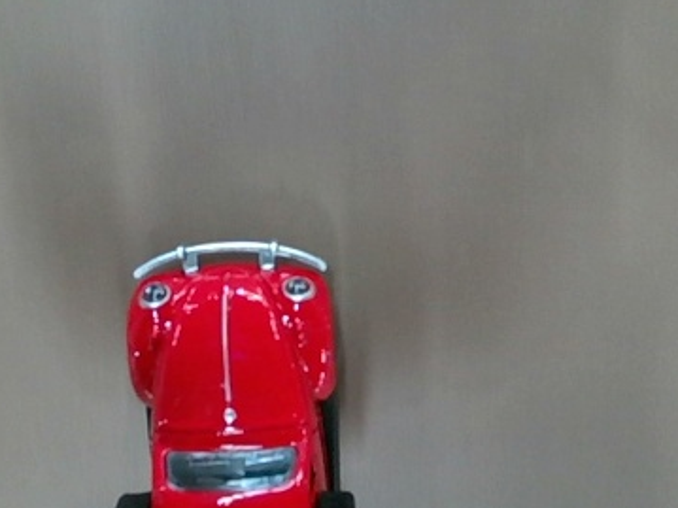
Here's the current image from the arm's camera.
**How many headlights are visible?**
Two headlights

**How far off is the point at (x=474, y=431) from the toy seen at (x=227, y=403)?**
6.3 cm

**how far away is the point at (x=116, y=361) from the camera in this shot**
16.7 cm

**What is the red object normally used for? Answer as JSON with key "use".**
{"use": "playing or display"}

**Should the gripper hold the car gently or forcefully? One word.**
Gently

**How far away does the point at (x=170, y=223) sit from the point where this was shot?**
16.3 cm

